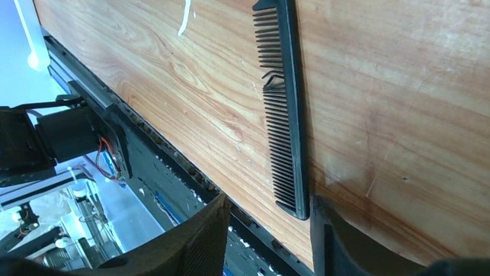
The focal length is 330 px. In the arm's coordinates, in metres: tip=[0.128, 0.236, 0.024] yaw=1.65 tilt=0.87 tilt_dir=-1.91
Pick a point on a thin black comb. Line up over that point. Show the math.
Thin black comb: at (274, 8)
Spot straight below the gripper: (292, 191)
Error right in the image ≈ -0.013 m
Error up in the image ≈ 0.079 m
Image right, in the arm's axes = (cos(yaw), sin(yaw)) = (cos(1.65), sin(1.65)) = (-0.079, 0.997)
Image up, in the arm's axes = (-sin(yaw), cos(yaw)) = (-0.997, -0.079)
Move = error right · image right + error up · image up = -0.013 · (-0.079, 0.997) + 0.079 · (-0.997, -0.079) = (-0.078, -0.019) m
New position = tip + move = (0.128, 0.236) + (-0.078, -0.019) = (0.050, 0.217) m
Length of the move = √((-0.078)² + (-0.019)²) = 0.080 m
Lined up before moving (within 0.02 m)? 0.080 ≥ 0.02, so no
